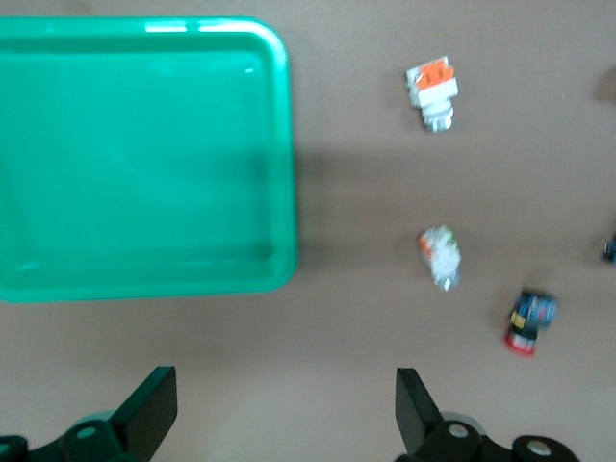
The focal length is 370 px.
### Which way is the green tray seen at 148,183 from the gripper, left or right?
Left

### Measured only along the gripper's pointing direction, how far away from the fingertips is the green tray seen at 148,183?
22.9 centimeters

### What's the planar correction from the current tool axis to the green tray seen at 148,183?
Left by 15.8 centimeters, up by 9.6 centimeters

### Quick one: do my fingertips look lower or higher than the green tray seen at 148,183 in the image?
Lower

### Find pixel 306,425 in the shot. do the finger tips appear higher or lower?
Higher

